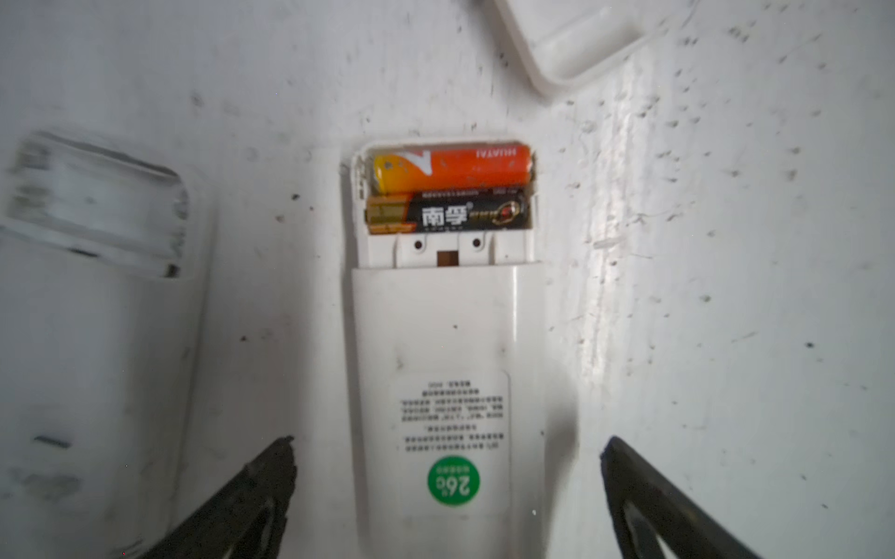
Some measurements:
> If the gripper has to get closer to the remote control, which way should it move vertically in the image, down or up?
up
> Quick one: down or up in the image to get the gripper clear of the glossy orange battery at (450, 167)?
down
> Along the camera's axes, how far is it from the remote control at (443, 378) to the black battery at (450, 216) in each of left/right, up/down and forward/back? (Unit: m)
right by 0.002, then up by 0.041, then back by 0.003
